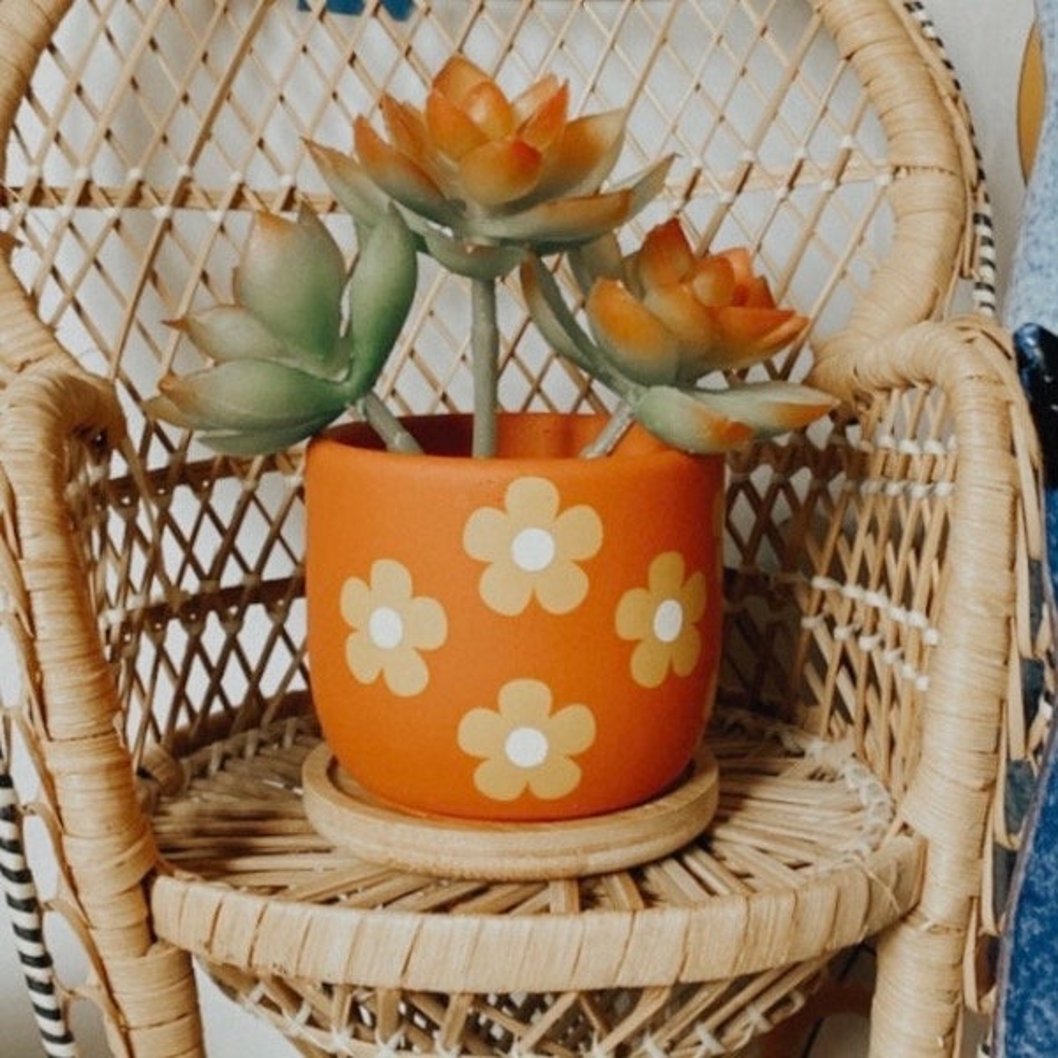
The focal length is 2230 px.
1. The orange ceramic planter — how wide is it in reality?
approximately 0.119 metres
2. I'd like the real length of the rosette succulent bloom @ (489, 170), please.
approximately 0.098 metres
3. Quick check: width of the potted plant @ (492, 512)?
approximately 0.196 metres
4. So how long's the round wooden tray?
approximately 0.115 metres
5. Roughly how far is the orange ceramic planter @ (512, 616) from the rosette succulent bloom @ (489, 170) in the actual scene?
approximately 0.127 metres
